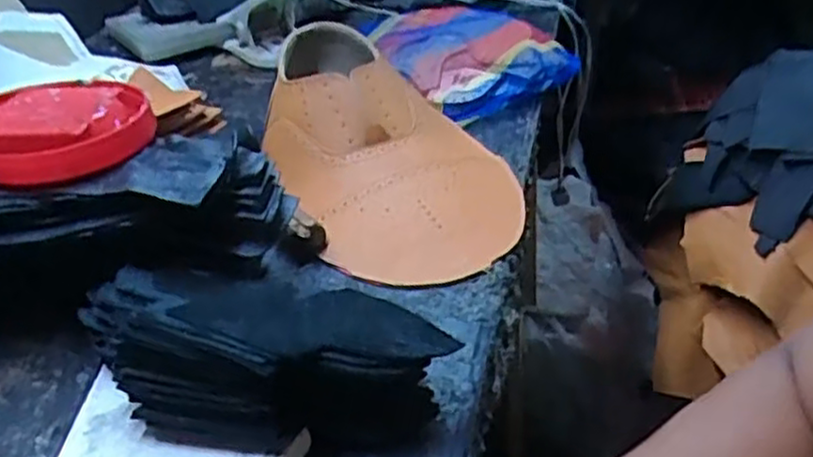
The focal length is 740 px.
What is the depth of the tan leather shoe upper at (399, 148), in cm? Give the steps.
Endpoints: (284, 42), (514, 247)
Physical size ≈ 25.2 cm
Apparent size = √((514 - 284)² + (247 - 42)²) = 308 px
Distance from the camera = focal length · physical size / apparent size = 740 · 25.2 / 308 = 60.5 cm
